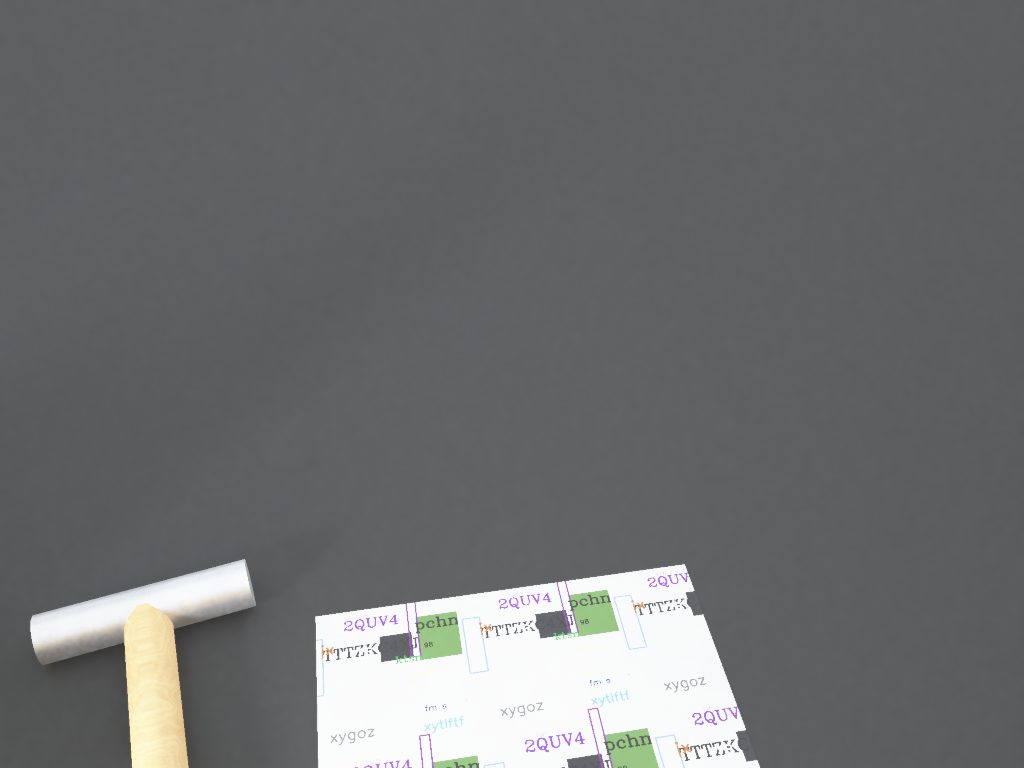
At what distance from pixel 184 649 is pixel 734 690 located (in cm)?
29.1

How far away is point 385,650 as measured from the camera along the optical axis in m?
0.526

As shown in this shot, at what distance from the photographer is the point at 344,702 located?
50.4 cm

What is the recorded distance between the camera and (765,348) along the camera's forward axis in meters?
0.712

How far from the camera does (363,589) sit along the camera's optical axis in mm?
557

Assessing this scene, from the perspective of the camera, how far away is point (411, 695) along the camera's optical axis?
0.506 meters

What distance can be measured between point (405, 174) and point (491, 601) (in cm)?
48.2

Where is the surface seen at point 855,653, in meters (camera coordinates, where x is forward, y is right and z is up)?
(0.522, 0.182, -0.143)

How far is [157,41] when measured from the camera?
1.141m

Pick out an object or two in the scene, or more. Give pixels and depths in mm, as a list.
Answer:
- hammer [146,647]: 500 mm

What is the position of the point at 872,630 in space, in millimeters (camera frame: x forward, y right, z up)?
(533, 194, -133)

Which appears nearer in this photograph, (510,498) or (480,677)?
(480,677)

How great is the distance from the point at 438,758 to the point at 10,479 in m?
0.338

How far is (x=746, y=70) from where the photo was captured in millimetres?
1064

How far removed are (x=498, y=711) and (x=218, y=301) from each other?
412 mm

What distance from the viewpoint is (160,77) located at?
3.502ft

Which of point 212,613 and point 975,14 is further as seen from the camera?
point 975,14

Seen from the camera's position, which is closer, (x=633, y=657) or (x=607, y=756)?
(x=607, y=756)
